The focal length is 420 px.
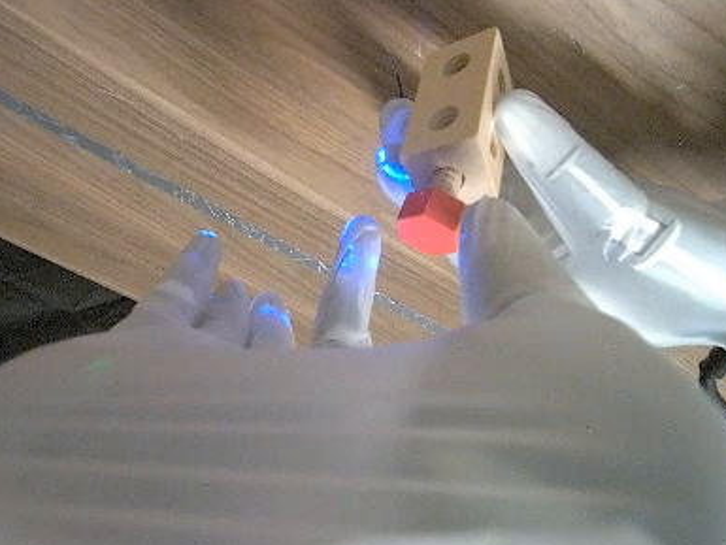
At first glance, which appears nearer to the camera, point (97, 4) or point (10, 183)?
point (97, 4)

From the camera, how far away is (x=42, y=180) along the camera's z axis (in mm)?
403

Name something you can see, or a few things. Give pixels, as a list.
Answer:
- block (464, 91)
- red-headed screw (432, 217)

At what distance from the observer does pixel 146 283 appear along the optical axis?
1.726 ft

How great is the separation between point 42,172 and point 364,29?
353 mm

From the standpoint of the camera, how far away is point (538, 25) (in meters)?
0.25

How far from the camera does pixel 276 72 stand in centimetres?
28.7

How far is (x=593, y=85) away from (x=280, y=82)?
7.53 inches

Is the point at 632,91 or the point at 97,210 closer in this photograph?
the point at 632,91

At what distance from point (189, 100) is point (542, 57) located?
0.24 m

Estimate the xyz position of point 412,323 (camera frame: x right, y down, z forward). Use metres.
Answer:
(0.052, 0.055, 0.486)

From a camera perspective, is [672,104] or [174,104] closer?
[672,104]

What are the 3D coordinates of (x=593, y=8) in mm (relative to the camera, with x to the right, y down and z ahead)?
(115, -124, 243)

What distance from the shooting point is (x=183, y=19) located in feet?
0.88

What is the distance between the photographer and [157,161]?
360mm

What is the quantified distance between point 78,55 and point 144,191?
0.402 ft

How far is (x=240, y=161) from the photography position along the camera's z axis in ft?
1.14

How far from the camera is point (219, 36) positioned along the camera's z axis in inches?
10.81
